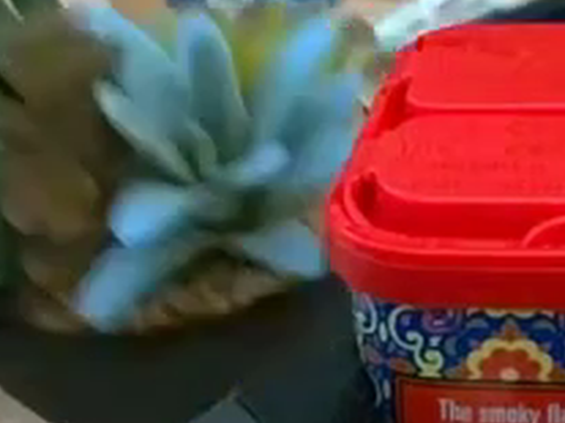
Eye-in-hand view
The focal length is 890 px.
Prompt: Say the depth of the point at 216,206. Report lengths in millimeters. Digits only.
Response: 151

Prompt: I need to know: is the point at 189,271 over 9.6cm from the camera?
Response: yes

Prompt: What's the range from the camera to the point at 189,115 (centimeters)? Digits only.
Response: 15.4

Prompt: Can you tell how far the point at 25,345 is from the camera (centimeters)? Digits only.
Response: 18.0

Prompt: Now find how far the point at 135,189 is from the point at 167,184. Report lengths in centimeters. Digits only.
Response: 0.5

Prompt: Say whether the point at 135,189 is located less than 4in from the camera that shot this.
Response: no

